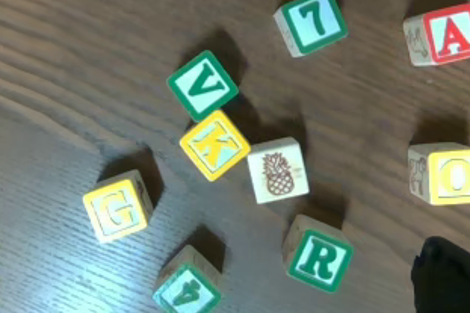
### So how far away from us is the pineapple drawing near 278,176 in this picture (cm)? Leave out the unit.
27.5

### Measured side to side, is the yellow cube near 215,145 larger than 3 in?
no

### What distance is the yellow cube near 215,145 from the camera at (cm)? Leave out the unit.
27.6

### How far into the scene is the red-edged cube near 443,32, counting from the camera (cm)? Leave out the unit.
27.1

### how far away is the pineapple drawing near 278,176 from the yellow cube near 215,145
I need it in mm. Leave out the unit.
39

